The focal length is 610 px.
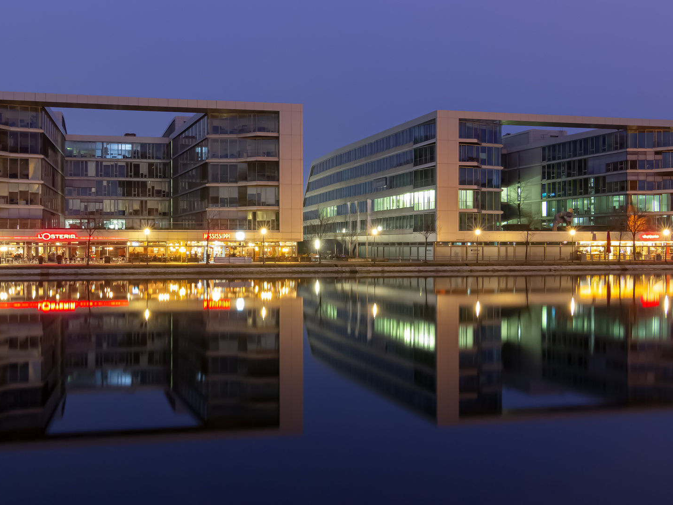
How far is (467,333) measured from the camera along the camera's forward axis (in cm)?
1925

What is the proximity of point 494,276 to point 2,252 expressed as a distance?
2088 inches

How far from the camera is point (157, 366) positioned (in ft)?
45.4

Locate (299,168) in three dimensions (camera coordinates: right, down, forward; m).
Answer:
(-4.40, -9.97, 72.44)

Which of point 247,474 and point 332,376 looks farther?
point 332,376

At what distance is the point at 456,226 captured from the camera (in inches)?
3036

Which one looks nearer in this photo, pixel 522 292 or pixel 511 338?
pixel 511 338

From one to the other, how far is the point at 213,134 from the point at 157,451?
68.0m

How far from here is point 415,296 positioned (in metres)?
34.1

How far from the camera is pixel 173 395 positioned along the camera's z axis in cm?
1150

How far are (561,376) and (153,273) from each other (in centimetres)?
4435

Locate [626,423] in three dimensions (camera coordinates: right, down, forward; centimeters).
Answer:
(466, 275, 992)

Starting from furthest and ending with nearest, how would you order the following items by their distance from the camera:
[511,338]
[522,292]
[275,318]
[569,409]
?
[522,292] > [275,318] > [511,338] > [569,409]

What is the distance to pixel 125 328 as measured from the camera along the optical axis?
1961 centimetres

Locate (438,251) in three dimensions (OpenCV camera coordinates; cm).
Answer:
(1281, -15, 7719)

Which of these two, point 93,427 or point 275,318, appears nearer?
point 93,427

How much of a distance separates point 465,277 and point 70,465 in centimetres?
4813

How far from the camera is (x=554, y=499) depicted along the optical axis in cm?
713

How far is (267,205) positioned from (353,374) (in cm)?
6041

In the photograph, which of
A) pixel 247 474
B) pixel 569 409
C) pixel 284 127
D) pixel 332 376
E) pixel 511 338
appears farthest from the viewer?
pixel 284 127

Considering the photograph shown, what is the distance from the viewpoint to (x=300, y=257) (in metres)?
69.8

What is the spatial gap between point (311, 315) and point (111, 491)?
54.7ft

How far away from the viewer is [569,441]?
29.8 feet
